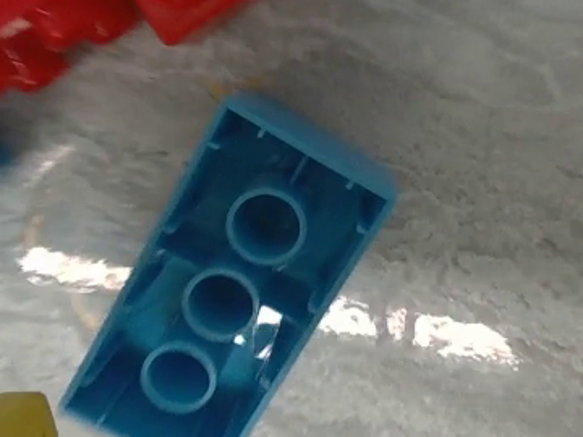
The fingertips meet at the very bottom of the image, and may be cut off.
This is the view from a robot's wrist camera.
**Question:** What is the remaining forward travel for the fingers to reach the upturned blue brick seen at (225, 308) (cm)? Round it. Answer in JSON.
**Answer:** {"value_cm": 2}

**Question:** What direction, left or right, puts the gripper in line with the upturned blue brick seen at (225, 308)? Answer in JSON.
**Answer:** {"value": "left"}

